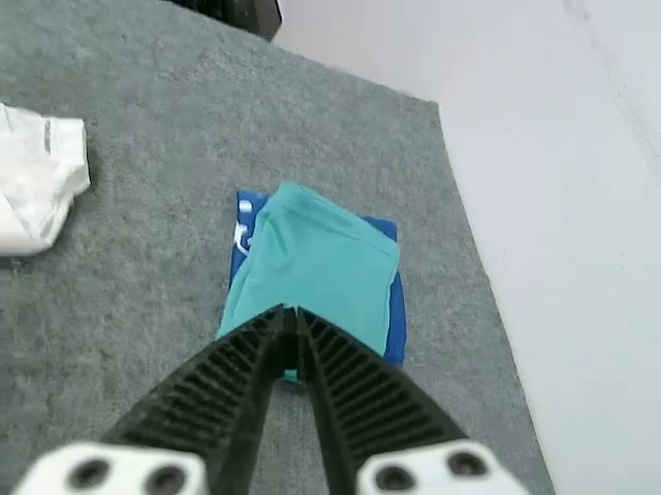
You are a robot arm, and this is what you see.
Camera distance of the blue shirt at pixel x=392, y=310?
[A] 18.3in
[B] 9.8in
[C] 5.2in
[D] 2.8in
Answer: A
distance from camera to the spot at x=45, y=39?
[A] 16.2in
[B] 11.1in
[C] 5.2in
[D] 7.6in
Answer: A
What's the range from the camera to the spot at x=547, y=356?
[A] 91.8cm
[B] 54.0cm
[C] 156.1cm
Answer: B
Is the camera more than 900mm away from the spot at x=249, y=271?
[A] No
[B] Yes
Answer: A
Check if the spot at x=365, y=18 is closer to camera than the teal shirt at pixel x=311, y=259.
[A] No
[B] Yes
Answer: A
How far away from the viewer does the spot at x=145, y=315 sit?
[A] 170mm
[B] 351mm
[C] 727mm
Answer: B
